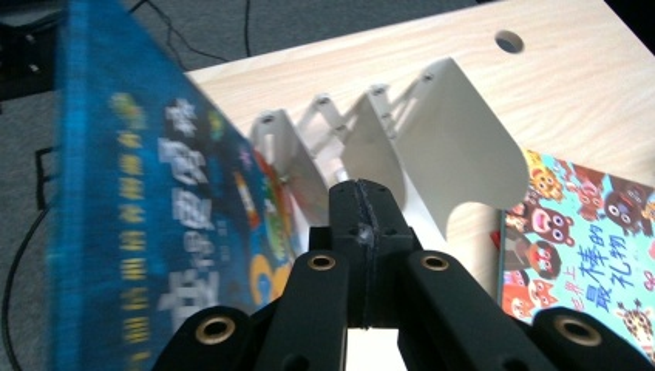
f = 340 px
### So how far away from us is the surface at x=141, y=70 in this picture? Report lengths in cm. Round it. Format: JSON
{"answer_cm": 14}

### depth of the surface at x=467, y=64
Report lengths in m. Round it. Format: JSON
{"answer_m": 0.52}

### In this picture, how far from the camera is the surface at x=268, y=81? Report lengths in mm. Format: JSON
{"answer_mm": 457}

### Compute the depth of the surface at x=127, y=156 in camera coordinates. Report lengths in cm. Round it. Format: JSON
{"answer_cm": 12}

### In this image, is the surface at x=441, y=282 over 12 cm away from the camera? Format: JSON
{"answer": false}

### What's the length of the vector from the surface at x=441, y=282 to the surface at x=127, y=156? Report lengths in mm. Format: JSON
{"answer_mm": 108}

